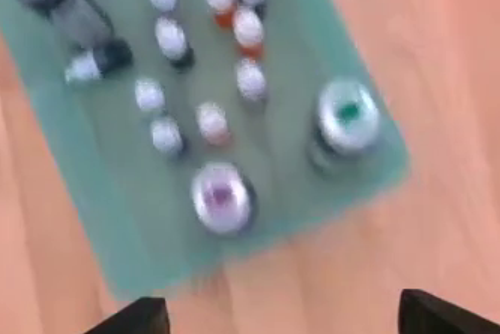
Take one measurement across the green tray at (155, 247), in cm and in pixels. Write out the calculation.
Real size ≈ 22.3 cm
Opposite edges: (44, 132), (332, 7)
Size in the image = √((332 - 44)² + (132 - 7)²) = 314 px
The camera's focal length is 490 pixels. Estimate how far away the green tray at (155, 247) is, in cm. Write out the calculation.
Depth = focal length · real size / size in the image = 490 · 22.3 / 314 = 34.8 cm
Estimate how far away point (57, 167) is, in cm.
35.0
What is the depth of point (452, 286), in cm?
32.4
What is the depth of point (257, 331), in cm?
33.5
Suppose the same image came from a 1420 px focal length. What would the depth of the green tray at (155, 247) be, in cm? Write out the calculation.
Depth = focal length · real size / size in the image = 1420 · 22.3 / 314 = 100.8 cm
